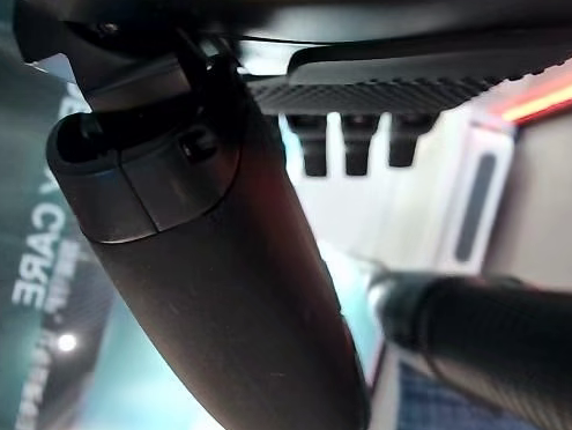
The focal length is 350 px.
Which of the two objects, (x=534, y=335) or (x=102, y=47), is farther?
(x=534, y=335)

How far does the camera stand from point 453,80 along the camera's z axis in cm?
6.6

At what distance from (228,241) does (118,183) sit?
1.8cm

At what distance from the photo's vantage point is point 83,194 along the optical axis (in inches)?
2.20

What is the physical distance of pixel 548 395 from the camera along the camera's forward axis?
0.237 feet

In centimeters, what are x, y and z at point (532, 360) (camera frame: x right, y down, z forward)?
(5.8, 3.4, 7.8)

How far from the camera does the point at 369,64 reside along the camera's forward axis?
61 mm

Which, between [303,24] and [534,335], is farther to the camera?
[534,335]

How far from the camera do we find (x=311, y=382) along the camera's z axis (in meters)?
0.070

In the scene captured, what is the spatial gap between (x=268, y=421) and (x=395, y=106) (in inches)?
2.98

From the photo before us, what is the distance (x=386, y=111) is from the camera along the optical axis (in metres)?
0.088

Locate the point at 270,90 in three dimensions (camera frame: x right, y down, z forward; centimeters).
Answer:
(-0.3, -2.8, 8.0)

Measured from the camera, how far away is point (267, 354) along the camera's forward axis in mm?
67

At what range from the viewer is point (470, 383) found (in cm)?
9.3

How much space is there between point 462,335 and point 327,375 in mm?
49

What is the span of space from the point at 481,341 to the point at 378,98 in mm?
70

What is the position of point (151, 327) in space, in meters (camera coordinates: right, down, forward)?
(-0.025, 0.021, 0.067)

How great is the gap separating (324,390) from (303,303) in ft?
0.067

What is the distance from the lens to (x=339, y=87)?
7.5 centimetres

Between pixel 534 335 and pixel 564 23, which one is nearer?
pixel 564 23

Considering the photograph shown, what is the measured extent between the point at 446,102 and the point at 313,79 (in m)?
0.032
